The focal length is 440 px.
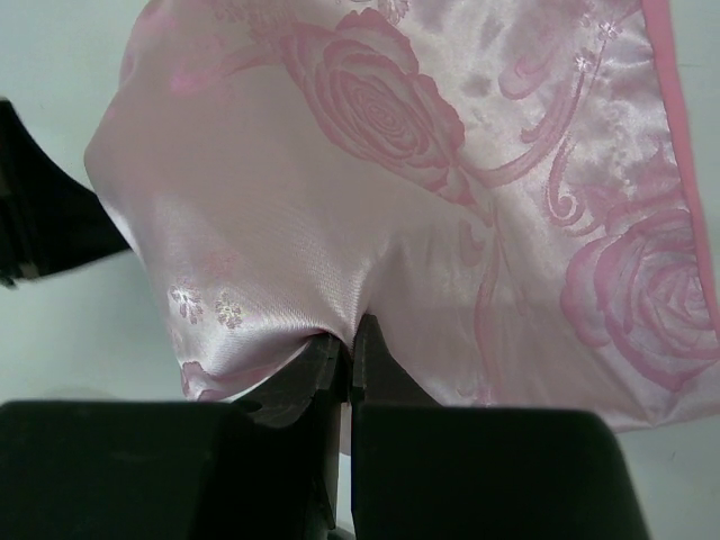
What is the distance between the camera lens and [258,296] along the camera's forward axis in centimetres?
13.2

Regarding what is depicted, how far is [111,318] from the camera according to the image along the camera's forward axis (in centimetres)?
35.4

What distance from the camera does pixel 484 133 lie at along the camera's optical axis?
27.0 centimetres

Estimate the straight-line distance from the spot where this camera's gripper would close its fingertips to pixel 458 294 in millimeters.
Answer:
106

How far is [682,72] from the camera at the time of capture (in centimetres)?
24.9

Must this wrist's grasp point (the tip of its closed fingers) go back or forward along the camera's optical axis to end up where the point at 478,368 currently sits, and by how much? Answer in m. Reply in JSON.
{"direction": "forward", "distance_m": 0.092}

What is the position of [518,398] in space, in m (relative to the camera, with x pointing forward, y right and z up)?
(0.255, 0.086, -0.077)

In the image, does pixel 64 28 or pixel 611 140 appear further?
pixel 64 28

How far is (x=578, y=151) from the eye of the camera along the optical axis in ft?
0.856

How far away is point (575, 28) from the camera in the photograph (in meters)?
0.256

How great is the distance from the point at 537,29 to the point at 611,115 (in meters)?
0.067

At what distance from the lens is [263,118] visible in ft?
0.625

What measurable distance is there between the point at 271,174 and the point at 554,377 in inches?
7.99

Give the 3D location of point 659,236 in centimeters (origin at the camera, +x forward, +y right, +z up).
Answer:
(25.6, 17.0, 1.8)

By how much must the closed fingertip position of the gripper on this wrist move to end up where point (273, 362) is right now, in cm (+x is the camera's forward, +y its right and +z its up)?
(-1.6, -2.3, -1.0)

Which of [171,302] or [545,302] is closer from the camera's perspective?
[171,302]

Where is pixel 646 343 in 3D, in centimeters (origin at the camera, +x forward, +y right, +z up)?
(25.9, 16.4, -4.6)

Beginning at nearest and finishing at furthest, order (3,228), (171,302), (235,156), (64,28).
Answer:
(171,302)
(235,156)
(3,228)
(64,28)

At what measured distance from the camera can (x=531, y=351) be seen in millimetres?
262

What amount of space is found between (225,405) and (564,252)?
0.264 meters

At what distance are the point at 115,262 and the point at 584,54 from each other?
14.40 inches

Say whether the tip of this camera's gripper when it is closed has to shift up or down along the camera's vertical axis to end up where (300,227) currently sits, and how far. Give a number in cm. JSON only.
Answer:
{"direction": "up", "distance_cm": 3.2}

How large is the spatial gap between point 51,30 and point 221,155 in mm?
314

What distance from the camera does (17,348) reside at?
387 mm

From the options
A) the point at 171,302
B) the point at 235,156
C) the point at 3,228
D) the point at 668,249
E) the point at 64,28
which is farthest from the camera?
the point at 64,28

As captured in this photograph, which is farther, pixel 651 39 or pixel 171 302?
pixel 651 39

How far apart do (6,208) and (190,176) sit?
142mm
